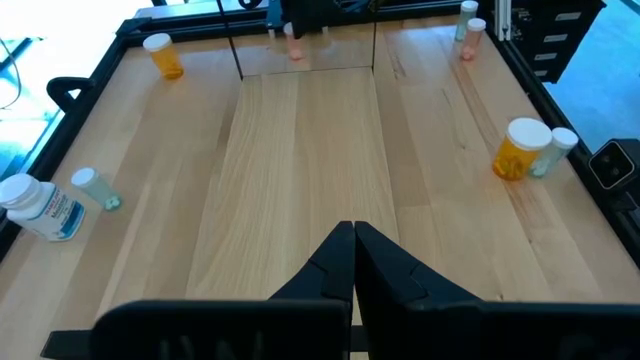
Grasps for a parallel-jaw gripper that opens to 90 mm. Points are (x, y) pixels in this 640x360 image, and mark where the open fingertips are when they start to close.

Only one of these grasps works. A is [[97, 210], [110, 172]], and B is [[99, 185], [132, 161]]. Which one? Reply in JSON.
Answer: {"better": "A", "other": "finger_hits_object"}

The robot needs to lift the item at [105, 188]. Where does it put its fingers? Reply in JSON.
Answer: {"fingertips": [[81, 204], [116, 177]]}

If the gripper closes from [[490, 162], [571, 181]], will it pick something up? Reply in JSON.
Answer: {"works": false, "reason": "slips"}

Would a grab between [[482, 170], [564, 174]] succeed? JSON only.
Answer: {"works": false, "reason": "slips"}

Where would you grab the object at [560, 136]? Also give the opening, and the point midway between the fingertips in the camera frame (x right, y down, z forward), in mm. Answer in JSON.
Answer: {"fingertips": [[493, 152], [573, 156]], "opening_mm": 88, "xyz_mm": [246, -34, 375]}

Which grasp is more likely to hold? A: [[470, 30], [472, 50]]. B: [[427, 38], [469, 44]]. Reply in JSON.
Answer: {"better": "A", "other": "finger_hits_object"}

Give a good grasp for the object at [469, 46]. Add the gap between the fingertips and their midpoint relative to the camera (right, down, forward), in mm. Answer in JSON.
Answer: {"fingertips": [[458, 42], [486, 38]], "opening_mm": 49, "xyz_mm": [250, -240, 538]}

